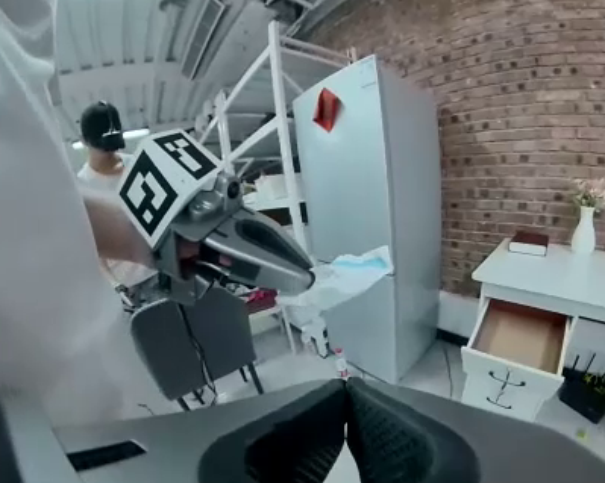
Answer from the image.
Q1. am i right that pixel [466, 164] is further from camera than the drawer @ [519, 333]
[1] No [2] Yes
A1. [2]

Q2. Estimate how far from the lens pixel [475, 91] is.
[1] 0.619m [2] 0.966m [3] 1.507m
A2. [2]

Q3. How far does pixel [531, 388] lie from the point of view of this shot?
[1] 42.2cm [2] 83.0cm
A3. [1]

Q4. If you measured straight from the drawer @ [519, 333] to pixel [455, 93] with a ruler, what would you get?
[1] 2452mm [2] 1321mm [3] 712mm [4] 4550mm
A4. [2]

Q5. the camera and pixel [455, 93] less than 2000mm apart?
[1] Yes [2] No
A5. [1]

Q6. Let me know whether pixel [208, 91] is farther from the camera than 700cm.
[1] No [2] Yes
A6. [1]

